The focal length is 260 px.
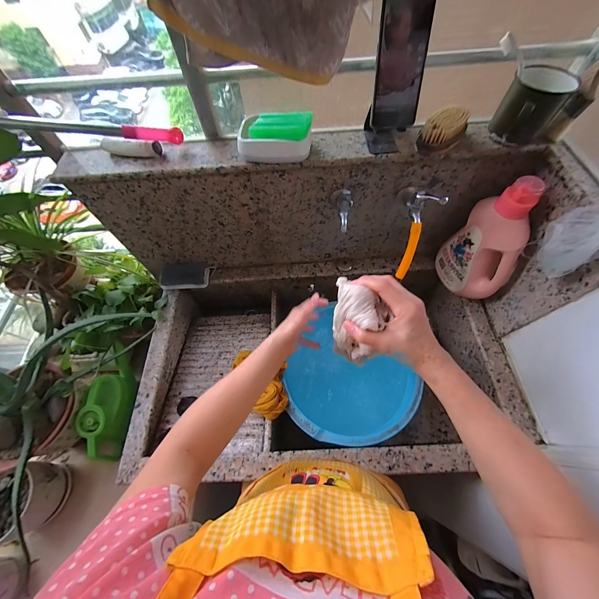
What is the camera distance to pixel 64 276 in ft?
2.457

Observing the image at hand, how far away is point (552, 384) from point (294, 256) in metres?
0.649

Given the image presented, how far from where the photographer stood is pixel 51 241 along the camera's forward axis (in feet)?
2.375

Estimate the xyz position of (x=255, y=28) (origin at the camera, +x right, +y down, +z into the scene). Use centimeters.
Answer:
(-5.9, -36.0, 33.9)

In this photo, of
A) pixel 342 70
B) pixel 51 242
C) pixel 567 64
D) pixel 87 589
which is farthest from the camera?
pixel 51 242

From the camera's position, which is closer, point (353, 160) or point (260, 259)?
point (353, 160)

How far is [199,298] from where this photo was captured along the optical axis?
2.856 feet

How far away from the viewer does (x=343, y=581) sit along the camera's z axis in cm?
17.8

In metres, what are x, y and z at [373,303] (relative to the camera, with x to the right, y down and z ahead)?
(0.088, 0.005, 0.304)

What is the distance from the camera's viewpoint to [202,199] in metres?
0.557

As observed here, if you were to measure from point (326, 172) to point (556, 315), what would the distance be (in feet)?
1.756

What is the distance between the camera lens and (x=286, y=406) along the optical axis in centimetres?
61.9

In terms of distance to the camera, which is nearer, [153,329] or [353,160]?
[353,160]

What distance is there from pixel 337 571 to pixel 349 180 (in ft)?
1.881

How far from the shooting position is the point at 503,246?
54.2 cm

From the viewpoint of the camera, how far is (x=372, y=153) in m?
0.490

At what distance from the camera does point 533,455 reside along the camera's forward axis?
0.262 m

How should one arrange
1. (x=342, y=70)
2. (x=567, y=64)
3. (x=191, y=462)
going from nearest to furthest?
(x=191, y=462), (x=342, y=70), (x=567, y=64)

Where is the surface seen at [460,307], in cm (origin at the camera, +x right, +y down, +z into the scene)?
(46.9, 2.5, 74.5)

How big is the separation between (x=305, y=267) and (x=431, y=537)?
3.759ft

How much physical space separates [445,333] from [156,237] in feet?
2.966

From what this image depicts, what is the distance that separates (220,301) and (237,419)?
2.104 feet

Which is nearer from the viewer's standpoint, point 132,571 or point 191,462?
point 132,571
